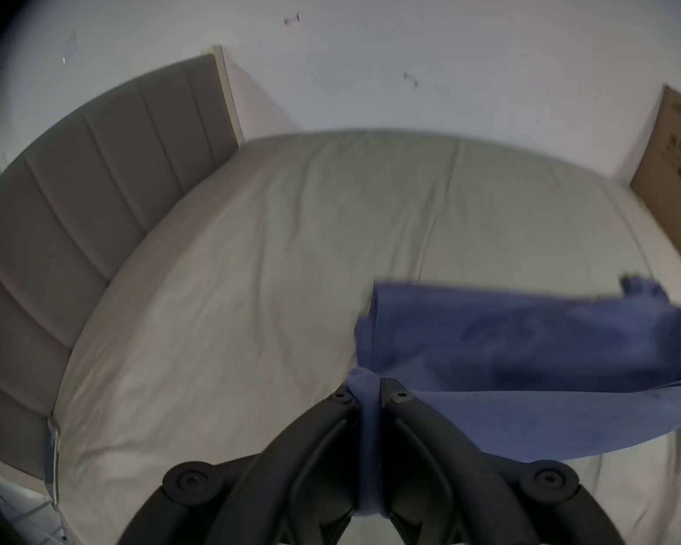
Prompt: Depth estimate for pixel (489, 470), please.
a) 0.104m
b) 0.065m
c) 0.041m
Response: c) 0.041m

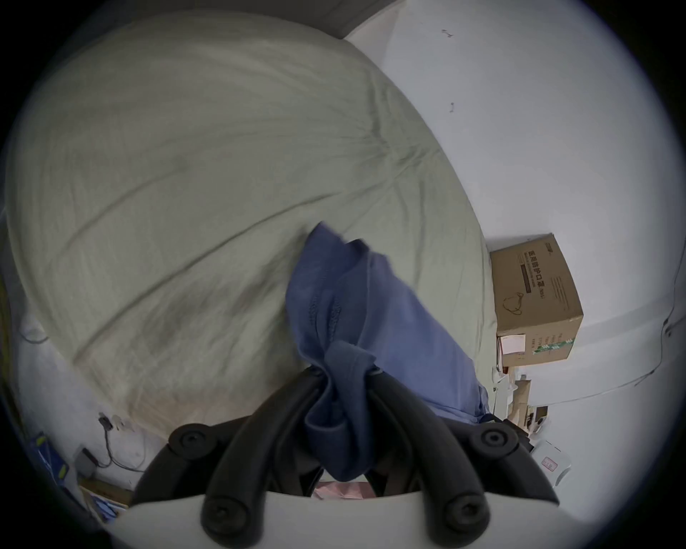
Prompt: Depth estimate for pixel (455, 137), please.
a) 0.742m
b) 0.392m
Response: a) 0.742m

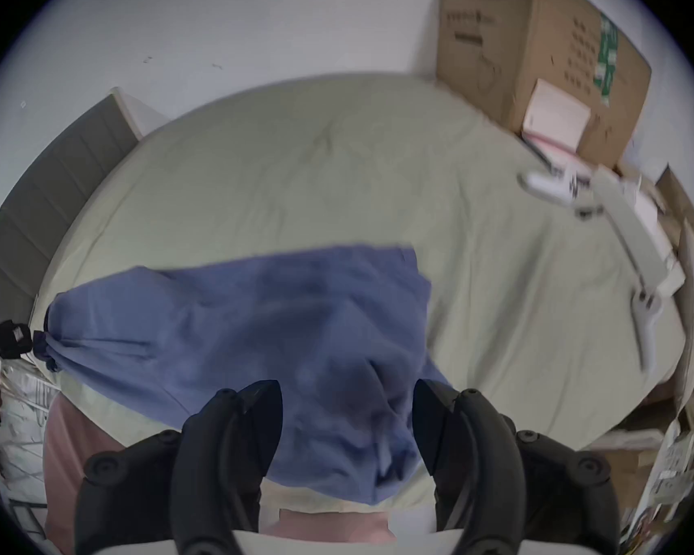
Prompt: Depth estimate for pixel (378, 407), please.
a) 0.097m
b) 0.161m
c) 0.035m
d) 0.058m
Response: b) 0.161m

